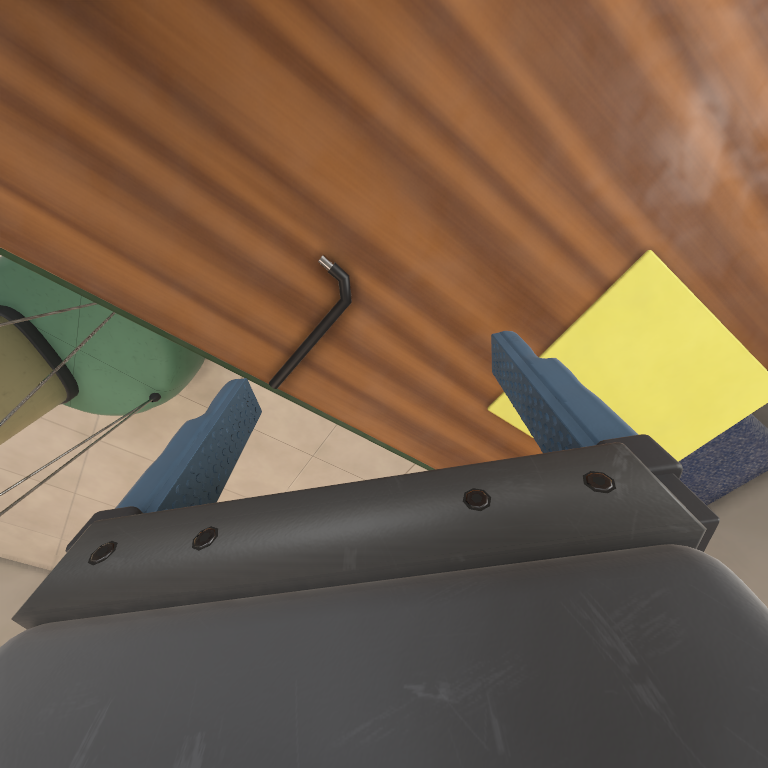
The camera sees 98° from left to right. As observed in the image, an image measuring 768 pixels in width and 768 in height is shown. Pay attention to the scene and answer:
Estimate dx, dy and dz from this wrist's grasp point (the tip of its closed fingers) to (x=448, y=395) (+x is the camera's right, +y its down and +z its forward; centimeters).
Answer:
(8.3, 1.8, 23.9)

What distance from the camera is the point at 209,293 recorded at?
324 millimetres

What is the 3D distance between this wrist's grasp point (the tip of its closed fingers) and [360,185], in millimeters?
208

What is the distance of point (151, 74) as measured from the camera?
241 millimetres

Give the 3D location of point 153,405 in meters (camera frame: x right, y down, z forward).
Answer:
(-0.720, 0.067, 1.030)

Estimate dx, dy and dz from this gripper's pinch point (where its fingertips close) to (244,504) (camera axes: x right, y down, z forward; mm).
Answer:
(-22, 29, -86)

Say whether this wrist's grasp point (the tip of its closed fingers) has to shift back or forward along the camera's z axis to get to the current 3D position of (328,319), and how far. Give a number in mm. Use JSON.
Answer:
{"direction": "forward", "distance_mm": 175}

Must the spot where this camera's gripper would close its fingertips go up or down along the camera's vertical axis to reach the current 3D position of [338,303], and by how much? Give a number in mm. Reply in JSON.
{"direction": "up", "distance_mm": 74}

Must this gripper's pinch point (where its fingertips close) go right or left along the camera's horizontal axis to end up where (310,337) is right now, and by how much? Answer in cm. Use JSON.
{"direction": "left", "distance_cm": 6.9}

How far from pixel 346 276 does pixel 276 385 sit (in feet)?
0.474

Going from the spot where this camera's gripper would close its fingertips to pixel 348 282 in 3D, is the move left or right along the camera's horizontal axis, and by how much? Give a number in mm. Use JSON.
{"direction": "left", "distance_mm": 27}

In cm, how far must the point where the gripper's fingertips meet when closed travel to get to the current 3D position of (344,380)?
22.8

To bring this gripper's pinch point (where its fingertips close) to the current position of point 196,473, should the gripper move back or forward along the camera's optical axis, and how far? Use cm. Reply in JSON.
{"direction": "back", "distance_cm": 4.6}

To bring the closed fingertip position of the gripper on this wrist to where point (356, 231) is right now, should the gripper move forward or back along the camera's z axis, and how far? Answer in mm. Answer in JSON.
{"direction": "forward", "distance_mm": 145}

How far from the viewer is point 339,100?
0.823 feet

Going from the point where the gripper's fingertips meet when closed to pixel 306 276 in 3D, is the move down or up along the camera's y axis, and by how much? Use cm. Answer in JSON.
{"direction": "up", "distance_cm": 9.9}

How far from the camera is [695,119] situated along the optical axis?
0.261m

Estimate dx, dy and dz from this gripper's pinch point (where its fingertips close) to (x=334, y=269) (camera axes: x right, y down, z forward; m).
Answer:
(-0.039, -0.101, 0.151)
